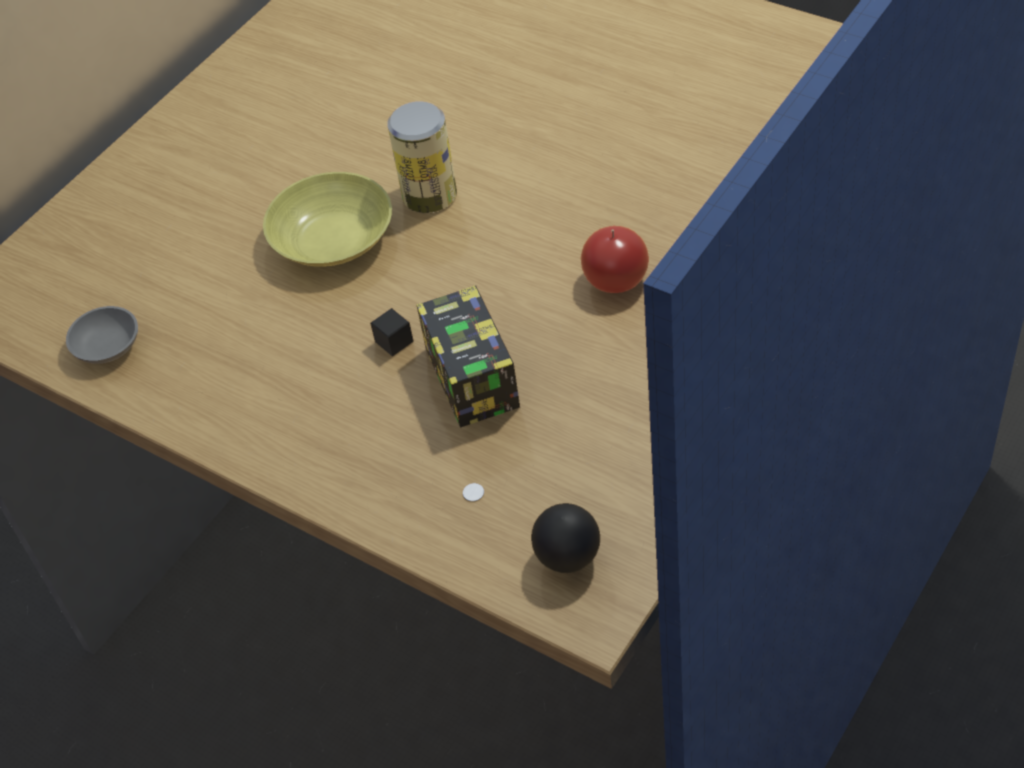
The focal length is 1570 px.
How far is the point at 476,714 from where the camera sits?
2.293 metres

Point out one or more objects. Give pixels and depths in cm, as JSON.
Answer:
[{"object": "block", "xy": [392, 332], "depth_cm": 170.0}]

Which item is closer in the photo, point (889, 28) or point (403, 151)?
point (889, 28)

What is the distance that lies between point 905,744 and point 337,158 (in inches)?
44.21

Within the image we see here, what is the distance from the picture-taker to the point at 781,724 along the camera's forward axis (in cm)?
180.5

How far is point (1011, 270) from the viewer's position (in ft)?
6.527

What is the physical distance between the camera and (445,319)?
165.2cm

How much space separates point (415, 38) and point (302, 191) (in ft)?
1.092

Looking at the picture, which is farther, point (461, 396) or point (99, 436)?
point (99, 436)

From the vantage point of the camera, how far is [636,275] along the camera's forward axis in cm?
171.5

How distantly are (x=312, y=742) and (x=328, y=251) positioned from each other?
0.819 metres

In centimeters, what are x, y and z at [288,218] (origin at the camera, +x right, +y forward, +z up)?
(-26.4, 185.9, 19.5)

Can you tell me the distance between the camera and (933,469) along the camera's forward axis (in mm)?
2043

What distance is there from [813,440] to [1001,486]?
1141mm

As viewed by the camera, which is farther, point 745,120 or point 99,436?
point 99,436

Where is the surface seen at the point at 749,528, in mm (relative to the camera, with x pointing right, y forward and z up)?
(204, 1356, -124)

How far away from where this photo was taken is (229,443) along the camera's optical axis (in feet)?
5.469

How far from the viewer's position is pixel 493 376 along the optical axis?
1.608 metres
